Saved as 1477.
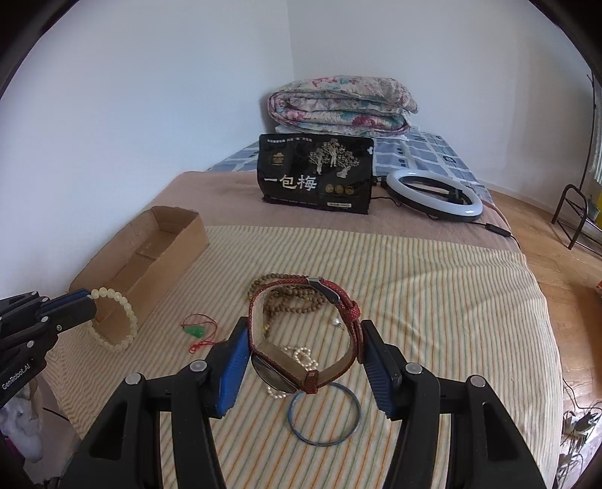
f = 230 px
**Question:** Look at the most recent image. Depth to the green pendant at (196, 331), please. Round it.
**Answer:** around 0.27 m

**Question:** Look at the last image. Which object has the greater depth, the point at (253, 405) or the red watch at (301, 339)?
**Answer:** the red watch at (301, 339)

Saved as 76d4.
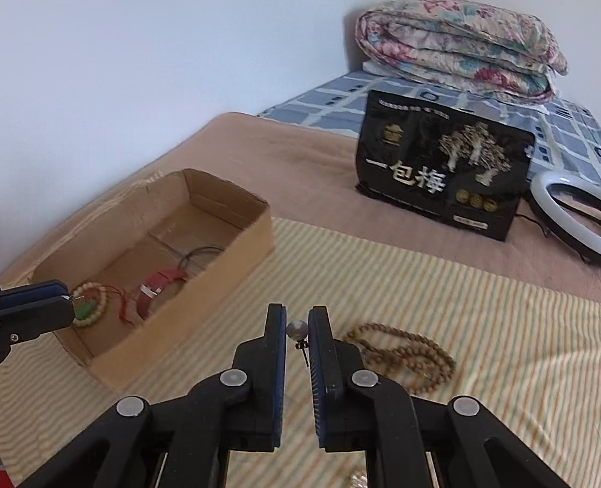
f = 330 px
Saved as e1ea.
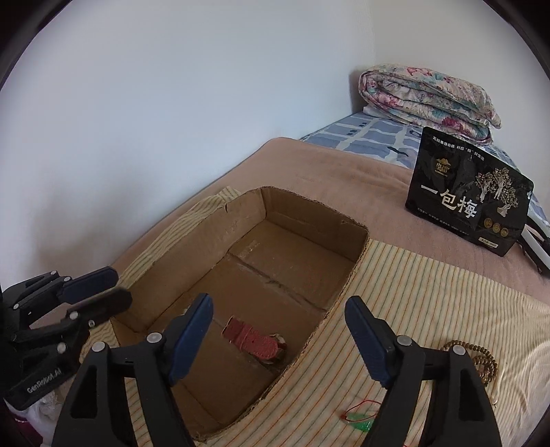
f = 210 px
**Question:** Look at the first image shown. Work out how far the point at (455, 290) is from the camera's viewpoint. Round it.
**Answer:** around 0.28 m

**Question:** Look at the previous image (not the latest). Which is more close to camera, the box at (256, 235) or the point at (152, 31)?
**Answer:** the box at (256, 235)

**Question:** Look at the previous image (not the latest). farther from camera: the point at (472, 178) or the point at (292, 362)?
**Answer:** the point at (472, 178)

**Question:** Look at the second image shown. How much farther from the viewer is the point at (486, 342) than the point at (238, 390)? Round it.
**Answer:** around 0.20 m

